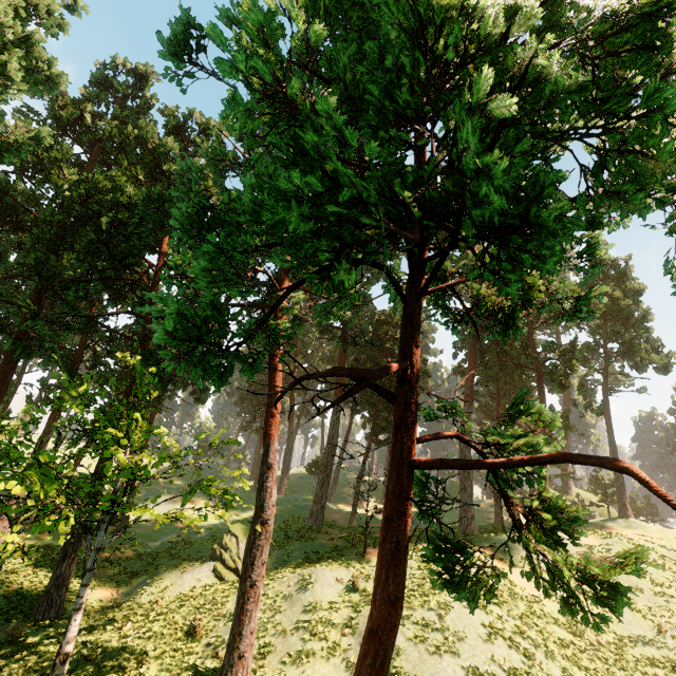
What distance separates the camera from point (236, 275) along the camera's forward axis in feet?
14.6

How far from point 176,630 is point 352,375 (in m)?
19.7

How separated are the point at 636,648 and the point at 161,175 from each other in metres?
42.3

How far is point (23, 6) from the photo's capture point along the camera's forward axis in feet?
43.2

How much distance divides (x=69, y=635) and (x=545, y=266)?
17.2 meters

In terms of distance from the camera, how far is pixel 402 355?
232 inches

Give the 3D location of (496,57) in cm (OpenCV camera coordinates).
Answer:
(121, -214, 258)

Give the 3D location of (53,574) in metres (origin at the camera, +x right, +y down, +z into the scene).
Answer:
(-15.61, 12.94, 18.53)

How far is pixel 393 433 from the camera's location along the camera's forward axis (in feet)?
18.7

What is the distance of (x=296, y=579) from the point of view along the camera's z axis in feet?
61.4

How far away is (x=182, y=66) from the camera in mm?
5062

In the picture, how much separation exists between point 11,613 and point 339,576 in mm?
17267

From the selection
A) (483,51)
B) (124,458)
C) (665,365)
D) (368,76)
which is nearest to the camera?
(483,51)

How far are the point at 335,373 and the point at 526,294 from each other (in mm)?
6198

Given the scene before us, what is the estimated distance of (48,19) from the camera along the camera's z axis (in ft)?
43.3

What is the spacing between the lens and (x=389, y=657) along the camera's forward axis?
4.67m

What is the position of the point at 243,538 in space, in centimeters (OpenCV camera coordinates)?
(-628, 1331, 2247)

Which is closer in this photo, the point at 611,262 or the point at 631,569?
the point at 631,569

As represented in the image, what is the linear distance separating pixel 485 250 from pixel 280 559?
2446 centimetres

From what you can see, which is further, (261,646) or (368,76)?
(261,646)

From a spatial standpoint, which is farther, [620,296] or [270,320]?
[620,296]

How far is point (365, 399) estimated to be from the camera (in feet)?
116

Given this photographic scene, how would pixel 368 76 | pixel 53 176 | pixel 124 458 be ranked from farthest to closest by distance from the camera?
1. pixel 53 176
2. pixel 124 458
3. pixel 368 76
